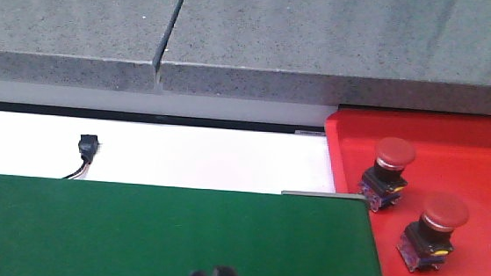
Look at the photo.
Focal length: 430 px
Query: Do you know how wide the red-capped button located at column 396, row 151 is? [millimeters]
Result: 36 mm
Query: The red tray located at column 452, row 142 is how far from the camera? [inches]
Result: 21.0 in
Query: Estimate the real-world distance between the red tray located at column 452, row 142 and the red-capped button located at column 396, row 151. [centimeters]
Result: 16.3 cm
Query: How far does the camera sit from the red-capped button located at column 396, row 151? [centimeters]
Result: 42.0 cm
